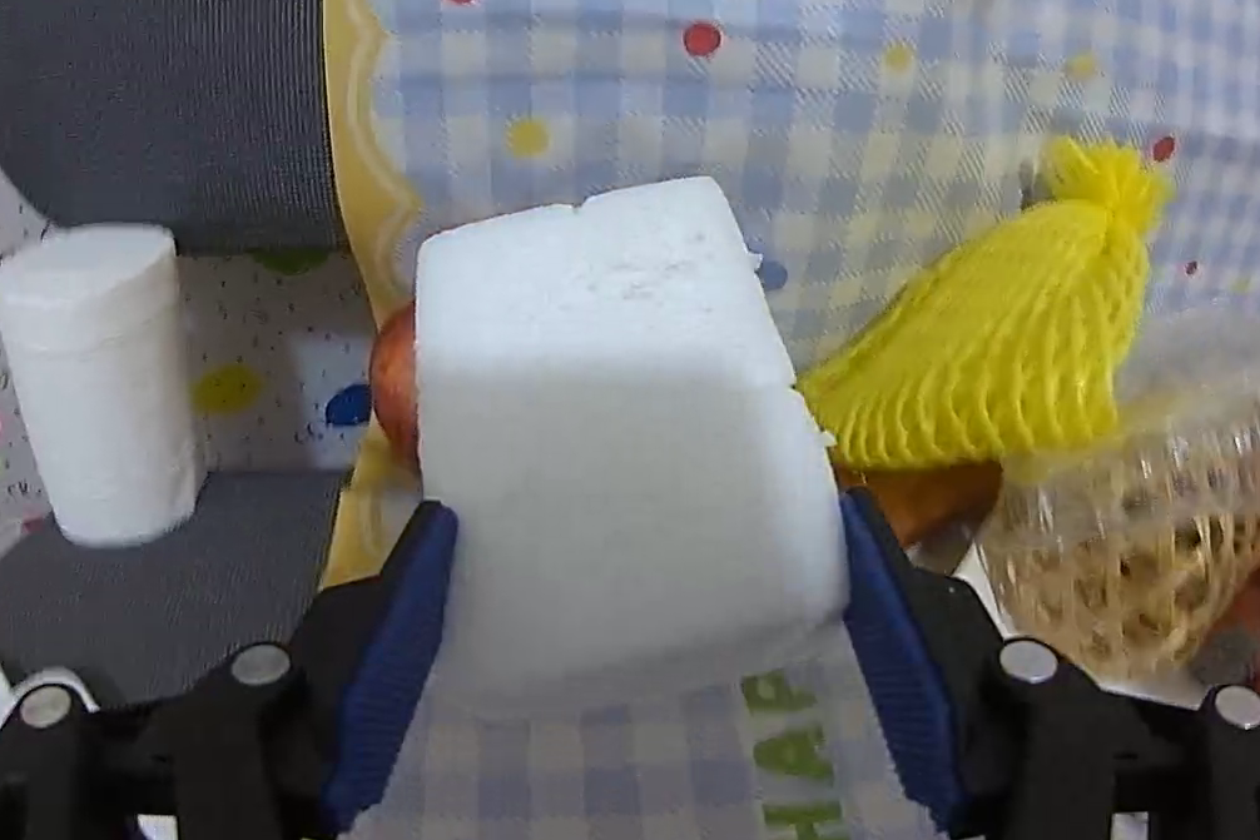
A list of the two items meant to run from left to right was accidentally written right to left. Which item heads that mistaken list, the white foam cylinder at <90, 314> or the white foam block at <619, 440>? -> The white foam block.
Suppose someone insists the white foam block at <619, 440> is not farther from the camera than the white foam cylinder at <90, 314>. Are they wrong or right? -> Right.
